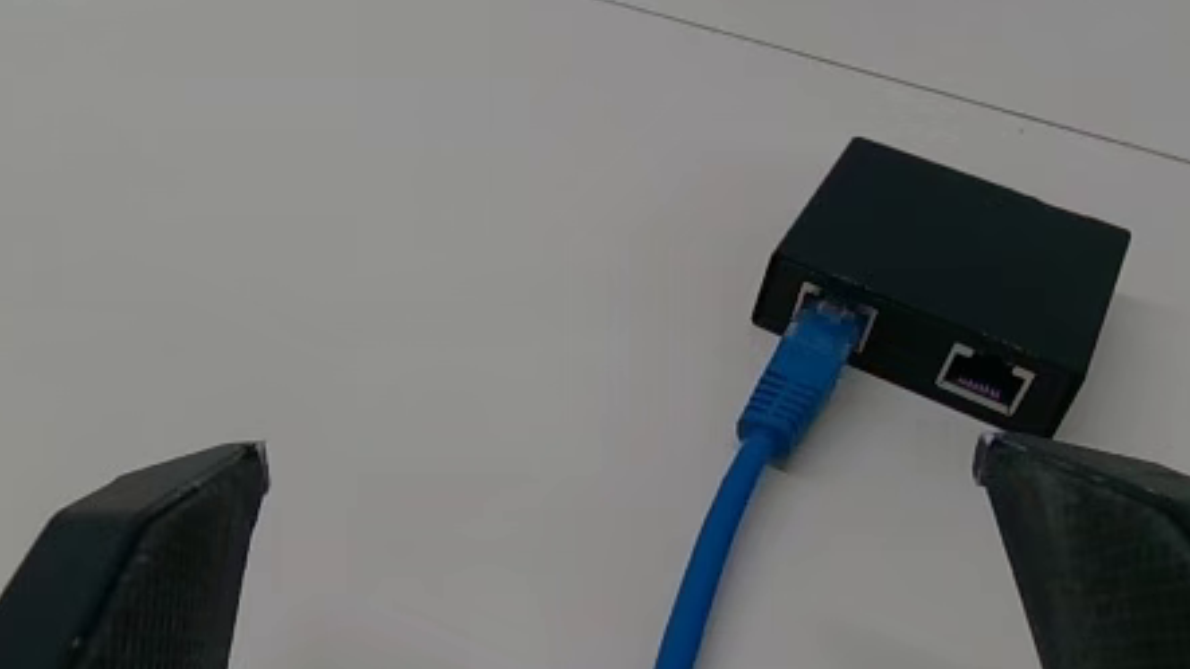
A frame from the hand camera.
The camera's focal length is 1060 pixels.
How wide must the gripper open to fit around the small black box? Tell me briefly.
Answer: The small black box: about 5.2 centimetres.
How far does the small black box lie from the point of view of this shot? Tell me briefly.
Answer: Roughly 17.9 centimetres.
